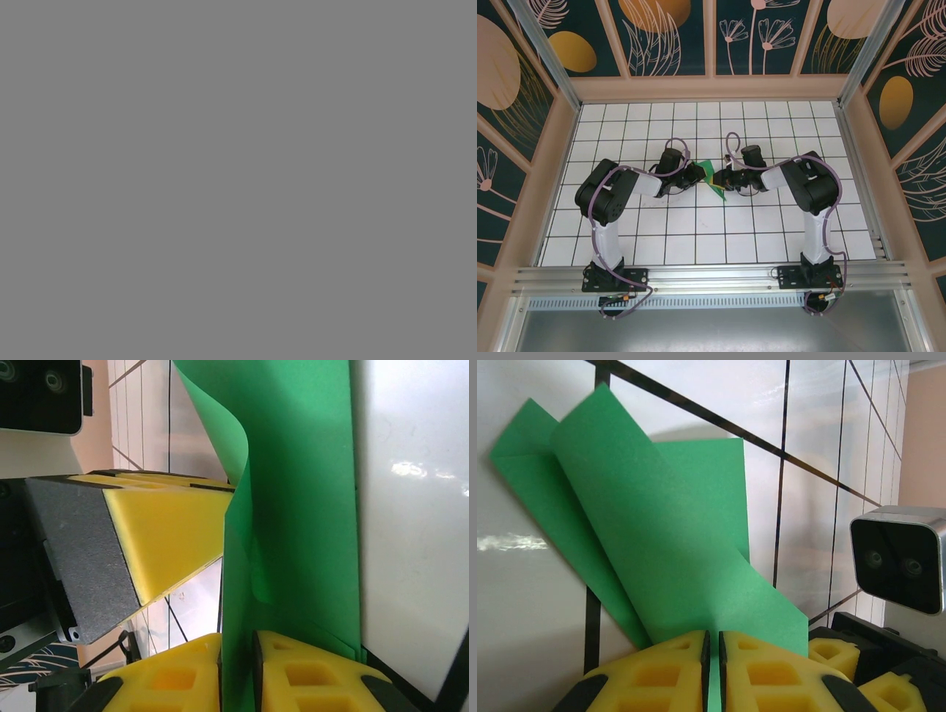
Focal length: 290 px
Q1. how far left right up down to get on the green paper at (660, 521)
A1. left: 1.4 cm / up: 4.4 cm

